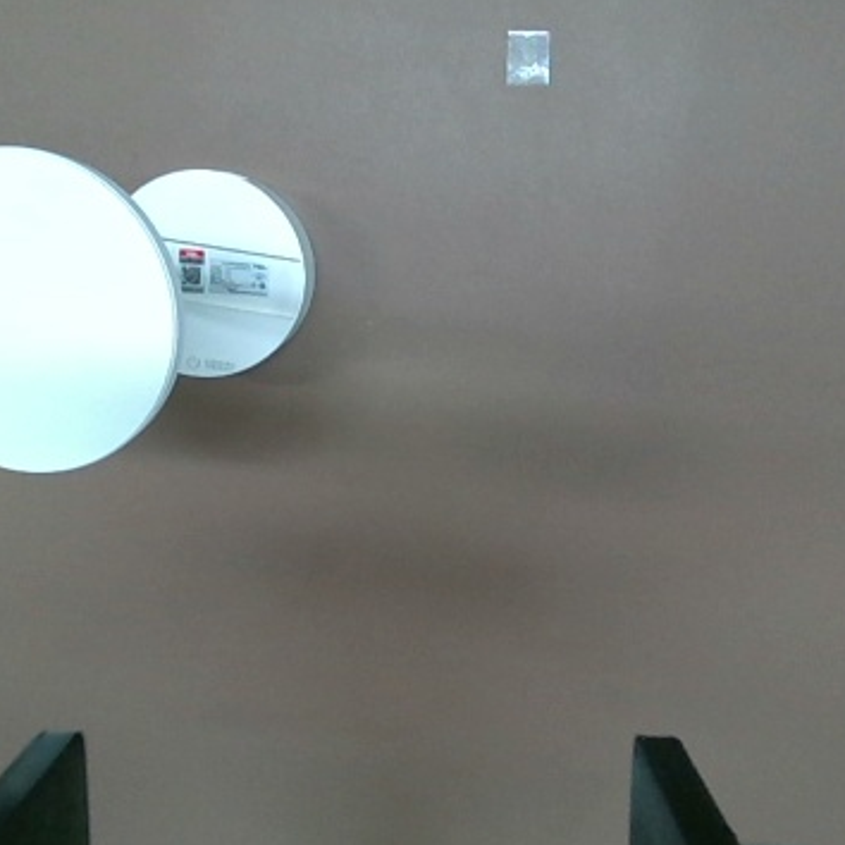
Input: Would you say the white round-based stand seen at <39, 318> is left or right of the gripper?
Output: Left
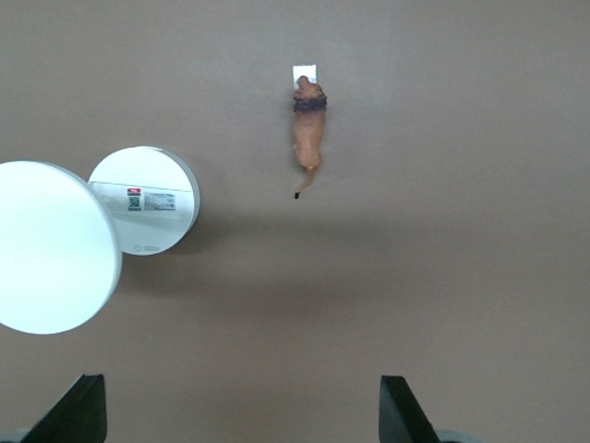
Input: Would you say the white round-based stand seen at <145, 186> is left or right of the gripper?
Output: Left
